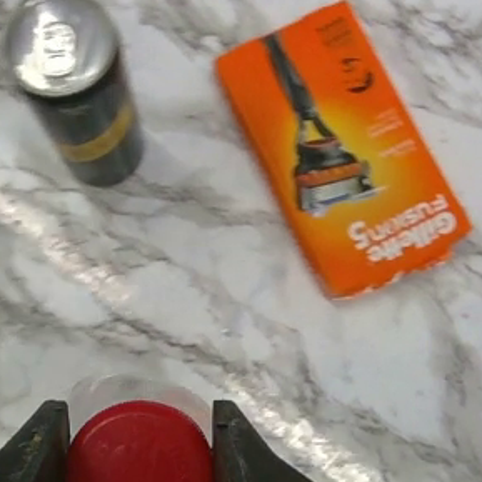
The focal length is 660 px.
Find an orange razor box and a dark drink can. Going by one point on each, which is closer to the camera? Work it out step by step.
Orange razor box: at (374, 214), depth ~ 41.9 cm
Dark drink can: at (62, 44), depth ~ 30.3 cm
Compare the depths: 30.3 < 41.9
Answer: dark drink can
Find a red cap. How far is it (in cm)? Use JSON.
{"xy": [140, 464], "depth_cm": 12.9}
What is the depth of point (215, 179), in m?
0.446
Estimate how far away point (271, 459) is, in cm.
10.6
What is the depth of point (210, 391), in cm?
43.1
